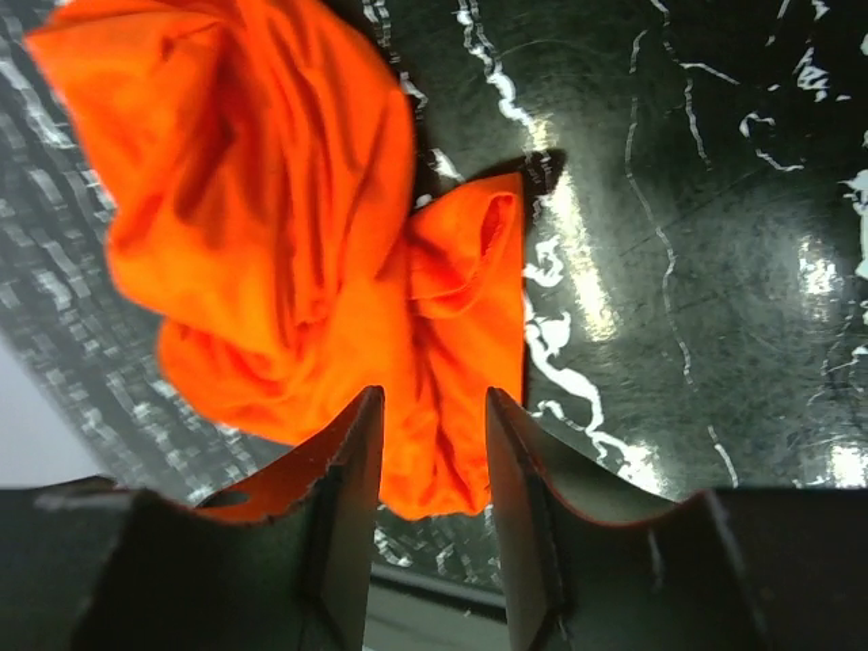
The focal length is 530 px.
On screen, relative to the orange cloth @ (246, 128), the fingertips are lower.
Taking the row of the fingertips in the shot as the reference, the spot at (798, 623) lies below it.
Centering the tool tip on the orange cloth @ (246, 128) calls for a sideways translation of 78 millimetres left.
